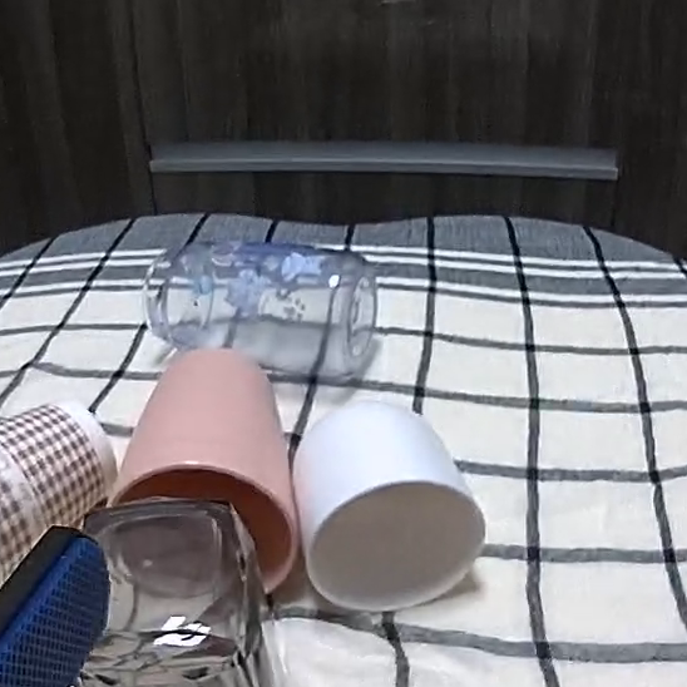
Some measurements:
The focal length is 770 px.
When the white cup at pixel (x=388, y=512) is spotted before the pink cup at pixel (x=207, y=438) during a straight side-to-side glance across the photo, toward which side, left or right, is the glance moving? -> left
If the camera photo were rotated 360 degrees, which side of the pink cup at pixel (x=207, y=438) would the white cup at pixel (x=388, y=512) appear on: right or left? -> right
